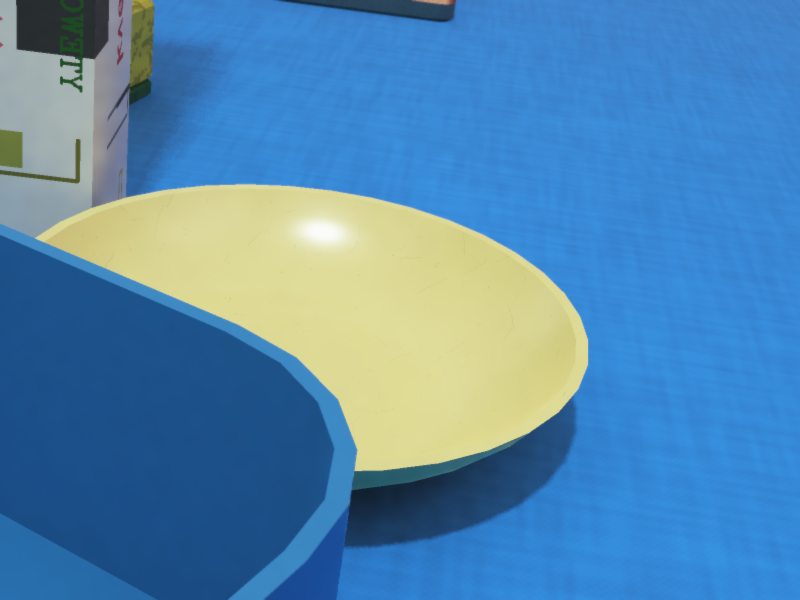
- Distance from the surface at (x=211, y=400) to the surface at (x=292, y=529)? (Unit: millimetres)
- 27 mm.
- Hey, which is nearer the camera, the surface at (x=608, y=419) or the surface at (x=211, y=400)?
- The surface at (x=211, y=400).
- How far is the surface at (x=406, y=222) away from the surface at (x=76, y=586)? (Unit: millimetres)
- 157 mm.
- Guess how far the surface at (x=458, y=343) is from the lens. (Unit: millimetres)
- 337 mm.
